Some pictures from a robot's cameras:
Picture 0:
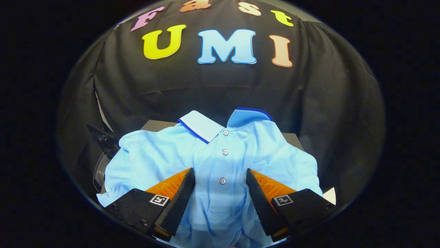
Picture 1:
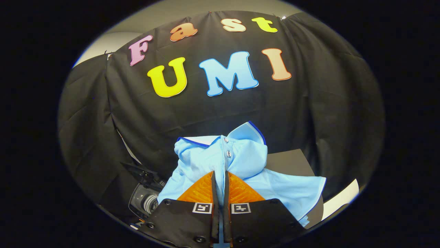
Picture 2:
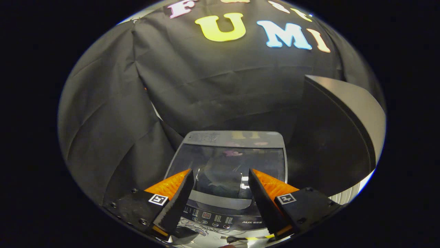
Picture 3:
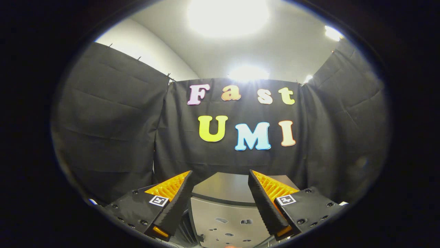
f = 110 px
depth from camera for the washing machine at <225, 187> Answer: Roughly 35.9 cm.
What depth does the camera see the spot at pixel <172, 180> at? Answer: Roughly 10.7 cm.
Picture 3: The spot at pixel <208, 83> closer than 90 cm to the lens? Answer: No.
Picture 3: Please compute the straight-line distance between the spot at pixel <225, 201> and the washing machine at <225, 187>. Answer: Roughly 9.6 cm.
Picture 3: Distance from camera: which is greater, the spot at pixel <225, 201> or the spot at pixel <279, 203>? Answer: The spot at pixel <225, 201>.
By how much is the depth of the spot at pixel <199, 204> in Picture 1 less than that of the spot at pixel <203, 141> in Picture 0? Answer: 12.8 cm.
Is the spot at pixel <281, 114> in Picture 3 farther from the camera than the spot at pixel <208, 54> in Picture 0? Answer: Yes.
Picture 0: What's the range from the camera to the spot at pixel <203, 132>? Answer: Roughly 20.4 cm.
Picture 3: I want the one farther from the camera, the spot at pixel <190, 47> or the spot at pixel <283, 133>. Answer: The spot at pixel <190, 47>.
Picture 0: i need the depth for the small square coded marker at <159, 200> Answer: Roughly 6.1 cm.
